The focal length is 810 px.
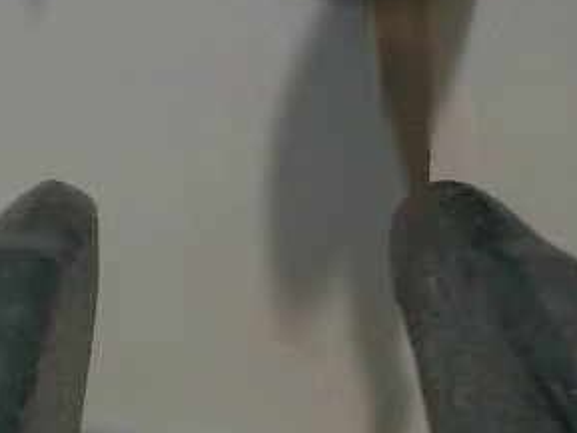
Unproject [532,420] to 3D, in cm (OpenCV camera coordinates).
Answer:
(1.9, 1.6, 6.8)

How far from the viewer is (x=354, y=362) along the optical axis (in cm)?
15.6

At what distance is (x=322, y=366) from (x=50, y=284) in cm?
9.5

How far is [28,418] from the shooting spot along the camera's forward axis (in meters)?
0.061

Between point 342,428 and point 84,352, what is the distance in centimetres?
8.7

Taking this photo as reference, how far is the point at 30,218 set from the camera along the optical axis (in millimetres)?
82

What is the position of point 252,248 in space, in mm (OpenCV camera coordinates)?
(-7, 6, 158)

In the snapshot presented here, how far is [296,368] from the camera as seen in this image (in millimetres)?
163

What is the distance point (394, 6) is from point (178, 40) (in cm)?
4.2

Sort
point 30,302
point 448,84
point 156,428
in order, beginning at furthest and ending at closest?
point 156,428 > point 448,84 > point 30,302

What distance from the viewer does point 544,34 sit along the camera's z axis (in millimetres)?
125

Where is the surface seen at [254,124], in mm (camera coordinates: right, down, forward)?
(-6, -17, 150)

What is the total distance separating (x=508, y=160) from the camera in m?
0.133

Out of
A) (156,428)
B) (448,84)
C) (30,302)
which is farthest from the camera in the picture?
(156,428)

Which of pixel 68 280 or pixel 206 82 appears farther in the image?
pixel 206 82

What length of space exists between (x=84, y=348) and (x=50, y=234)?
1.5 cm

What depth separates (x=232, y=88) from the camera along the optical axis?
14.9cm

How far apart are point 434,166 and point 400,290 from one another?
0.105ft

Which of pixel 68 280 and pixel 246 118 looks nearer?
pixel 68 280

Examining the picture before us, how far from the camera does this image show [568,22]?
0.406 ft

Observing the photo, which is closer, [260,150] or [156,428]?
[260,150]

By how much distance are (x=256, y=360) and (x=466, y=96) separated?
0.069 metres

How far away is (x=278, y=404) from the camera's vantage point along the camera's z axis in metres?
0.169
